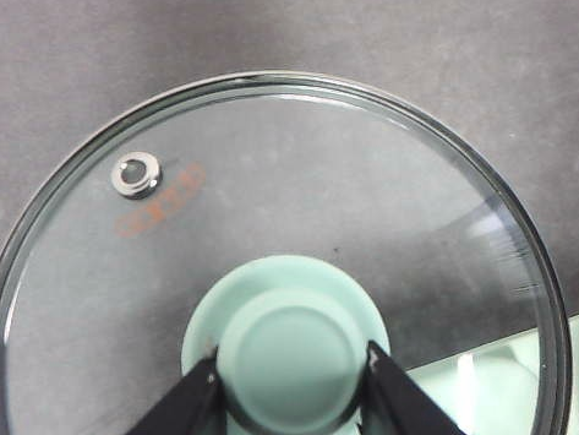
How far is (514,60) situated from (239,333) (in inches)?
15.38

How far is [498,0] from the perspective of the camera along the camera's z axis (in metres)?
0.435

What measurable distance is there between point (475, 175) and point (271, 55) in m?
0.276

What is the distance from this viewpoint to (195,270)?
361 millimetres

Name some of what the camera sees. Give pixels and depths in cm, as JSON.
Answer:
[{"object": "lid", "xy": [261, 206], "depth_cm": 36.9}]

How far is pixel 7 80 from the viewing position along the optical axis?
39.0cm

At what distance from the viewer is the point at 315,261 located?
0.383 feet

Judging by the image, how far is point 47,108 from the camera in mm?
387

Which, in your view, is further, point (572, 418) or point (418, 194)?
point (418, 194)

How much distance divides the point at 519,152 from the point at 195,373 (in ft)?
1.184

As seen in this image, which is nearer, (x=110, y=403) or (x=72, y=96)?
(x=110, y=403)

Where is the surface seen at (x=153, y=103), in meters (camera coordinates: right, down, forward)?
(-0.038, -0.032, 0.157)

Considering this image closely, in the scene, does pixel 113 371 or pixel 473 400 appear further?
pixel 113 371

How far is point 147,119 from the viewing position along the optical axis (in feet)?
0.515

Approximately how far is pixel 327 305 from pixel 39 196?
8.8cm

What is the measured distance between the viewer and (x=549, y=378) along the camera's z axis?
15.2cm

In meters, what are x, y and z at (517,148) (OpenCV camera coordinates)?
(0.166, -0.050, 0.406)

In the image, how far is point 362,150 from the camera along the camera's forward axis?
15.01 inches
